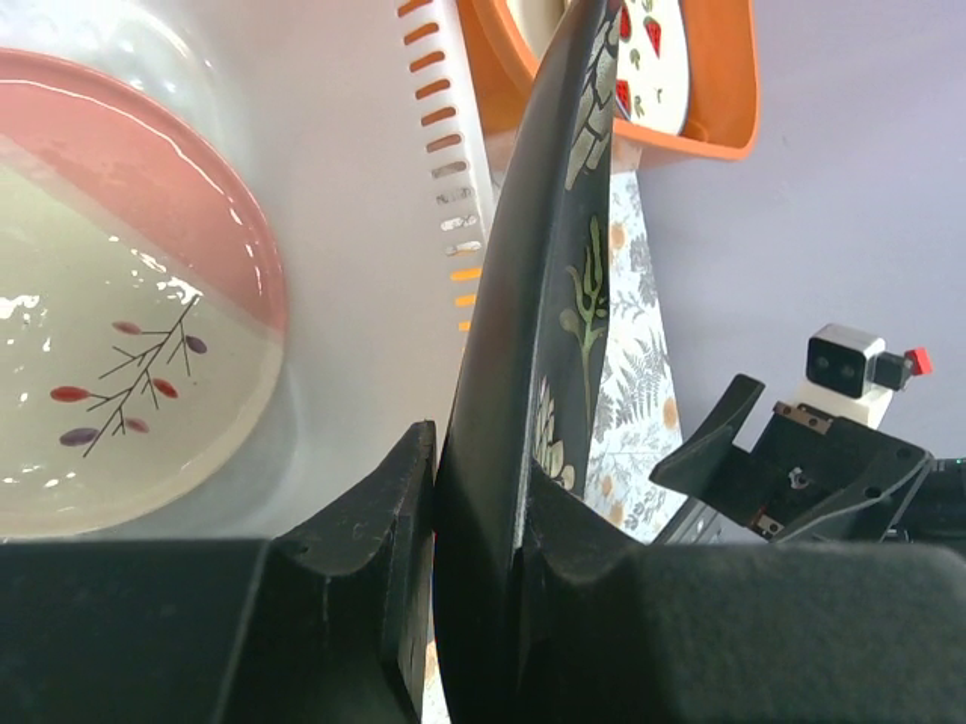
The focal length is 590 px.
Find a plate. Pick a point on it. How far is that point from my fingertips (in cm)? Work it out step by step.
Where the fingertips would meet: at (465, 439), depth ≈ 14.9 cm
Plate: at (142, 282), depth ≈ 28.7 cm
Ahead = object depth - fingertip depth = 28.7 - 14.9 = 13.8 cm
Right of the fingertips ≈ -15.9 cm
Down from the fingertips ≈ -5.9 cm
Total distance = sqrt(ahead^2 + right^2 + down^2) = sqrt(13.8^2 + (-15.9)^2 + (-5.9)^2) = 21.9 cm
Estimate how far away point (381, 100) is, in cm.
27.3
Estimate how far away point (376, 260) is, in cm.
29.8
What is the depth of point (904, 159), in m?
0.574
